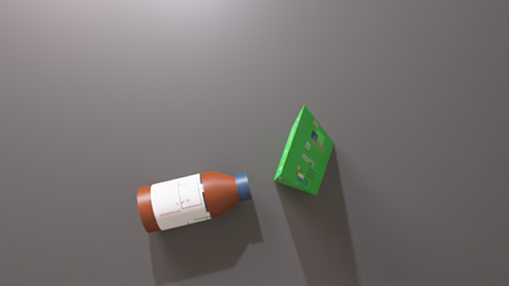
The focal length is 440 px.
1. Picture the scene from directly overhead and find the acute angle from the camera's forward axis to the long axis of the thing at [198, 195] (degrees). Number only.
75
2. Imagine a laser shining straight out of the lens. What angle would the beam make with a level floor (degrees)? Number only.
82
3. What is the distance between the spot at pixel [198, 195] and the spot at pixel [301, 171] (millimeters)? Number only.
112
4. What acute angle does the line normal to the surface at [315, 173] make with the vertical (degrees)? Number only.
68
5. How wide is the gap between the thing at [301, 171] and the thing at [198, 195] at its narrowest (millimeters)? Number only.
30
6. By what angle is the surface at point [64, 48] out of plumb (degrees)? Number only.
90
